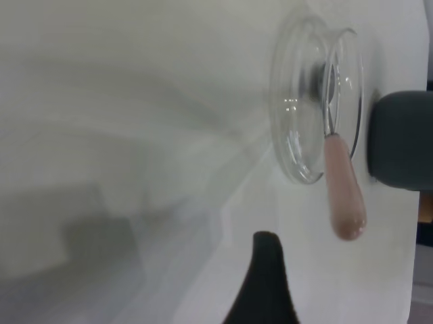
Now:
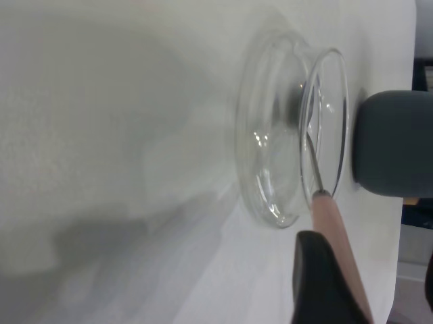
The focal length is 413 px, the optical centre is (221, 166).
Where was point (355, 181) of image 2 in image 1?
[371, 175]
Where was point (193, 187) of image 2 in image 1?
[238, 124]
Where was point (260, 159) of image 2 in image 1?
[289, 121]
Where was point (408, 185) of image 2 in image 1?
[422, 175]
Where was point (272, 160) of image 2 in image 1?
[299, 125]
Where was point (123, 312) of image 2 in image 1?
[187, 205]
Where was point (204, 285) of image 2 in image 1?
[244, 213]
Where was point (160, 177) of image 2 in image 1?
[214, 105]
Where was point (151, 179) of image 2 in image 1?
[208, 105]
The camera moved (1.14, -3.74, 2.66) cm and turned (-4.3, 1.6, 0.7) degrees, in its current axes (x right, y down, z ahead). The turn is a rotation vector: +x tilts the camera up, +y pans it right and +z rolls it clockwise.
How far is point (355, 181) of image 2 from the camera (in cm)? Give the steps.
In image 1: (371, 175)
Lens distortion: small
Without the rotation = (371, 175) rotated by (4.3, -1.6, -0.7) degrees = (358, 142)
Shift in y = 142 − 181 = -39 px
Pixels from centre = 142 − 166 = -24 px
Depth = (focal length × move down − pixels from centre × move ahead) / shift = (413 × (-3.74) − (-24) × 2.66) / (-39) = (-1544.62 − (-63.84)) / (-39) = -1480.78 / (-39) = 38.0 cm
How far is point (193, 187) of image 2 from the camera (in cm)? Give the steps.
In image 1: (238, 124)
Lens distortion: small
Without the rotation = (238, 124) rotated by (4.3, -1.6, -0.7) degrees = (226, 92)
Shift in y = 92 − 187 = -95 px
Pixels from centre = 92 − 166 = -74 px
Depth = (focal length × move down − pixels from centre × move ahead) / shift = (413 × (-3.74) − (-74) × 2.66) / (-95) = (-1544.62 − (-196.84)) / (-95) = -1347.78 / (-95) = 14.2 cm
